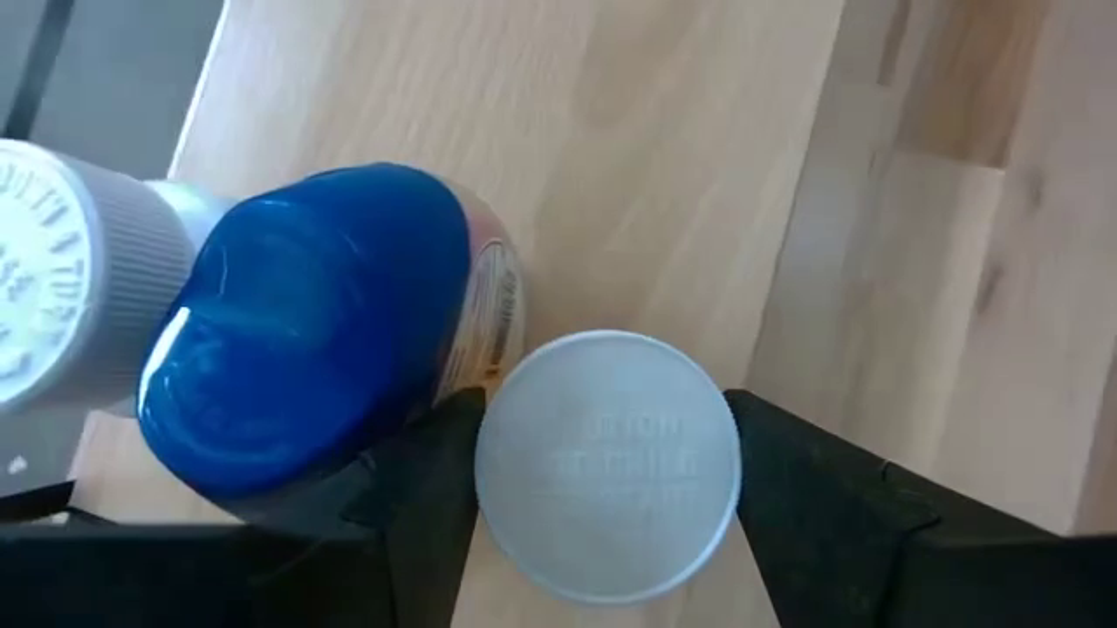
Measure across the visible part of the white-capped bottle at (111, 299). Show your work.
True span ≈ 3.9 cm
Edges: (111, 171), (111, 403)
Span in the image = 403 - 171 = 232 px
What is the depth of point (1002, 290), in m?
0.186
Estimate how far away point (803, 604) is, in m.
0.078
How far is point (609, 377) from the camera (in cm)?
9.3
